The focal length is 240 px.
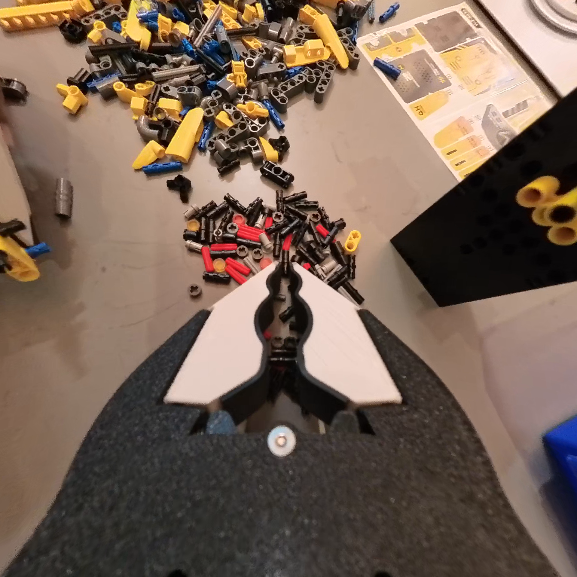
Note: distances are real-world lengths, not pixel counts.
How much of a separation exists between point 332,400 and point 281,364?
2.86 inches

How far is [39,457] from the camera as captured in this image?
121 mm

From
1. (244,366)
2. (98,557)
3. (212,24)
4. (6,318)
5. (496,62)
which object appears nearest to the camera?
(98,557)

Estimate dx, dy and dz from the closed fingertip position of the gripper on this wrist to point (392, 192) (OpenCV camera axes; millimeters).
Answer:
(76, -56, 24)

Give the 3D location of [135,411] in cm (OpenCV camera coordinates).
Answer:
(-3.9, 3.1, 6.1)

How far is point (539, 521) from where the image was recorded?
0.137 m

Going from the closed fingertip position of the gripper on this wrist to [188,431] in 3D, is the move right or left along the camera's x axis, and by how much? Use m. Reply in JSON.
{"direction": "left", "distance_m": 0.024}

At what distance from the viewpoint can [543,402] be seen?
0.153 metres

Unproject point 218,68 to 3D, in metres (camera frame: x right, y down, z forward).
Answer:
(-0.050, -0.156, 0.172)

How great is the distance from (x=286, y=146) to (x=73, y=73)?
16.0cm

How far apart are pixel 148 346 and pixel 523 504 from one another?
232 mm

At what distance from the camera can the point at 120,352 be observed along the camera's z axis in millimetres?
136

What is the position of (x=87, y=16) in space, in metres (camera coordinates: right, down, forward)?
(-0.144, -0.195, 0.173)

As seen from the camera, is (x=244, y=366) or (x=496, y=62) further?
(x=496, y=62)

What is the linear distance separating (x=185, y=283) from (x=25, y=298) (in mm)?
87

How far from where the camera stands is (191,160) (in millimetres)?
167

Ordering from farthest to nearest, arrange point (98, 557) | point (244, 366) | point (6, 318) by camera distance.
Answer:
point (6, 318) > point (244, 366) > point (98, 557)

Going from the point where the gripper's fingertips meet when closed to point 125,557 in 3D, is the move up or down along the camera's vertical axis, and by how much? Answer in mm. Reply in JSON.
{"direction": "down", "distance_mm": 57}

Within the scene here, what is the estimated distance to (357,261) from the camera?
6.41 inches

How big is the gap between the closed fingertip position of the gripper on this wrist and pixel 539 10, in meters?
0.348

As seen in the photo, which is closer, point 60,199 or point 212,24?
point 60,199

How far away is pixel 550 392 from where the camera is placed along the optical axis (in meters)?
0.155

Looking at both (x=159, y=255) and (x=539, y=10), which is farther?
(x=539, y=10)

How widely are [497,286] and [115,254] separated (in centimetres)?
21.0

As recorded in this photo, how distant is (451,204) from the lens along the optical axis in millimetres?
116

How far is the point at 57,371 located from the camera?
131 mm

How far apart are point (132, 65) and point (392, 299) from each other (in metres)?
0.240
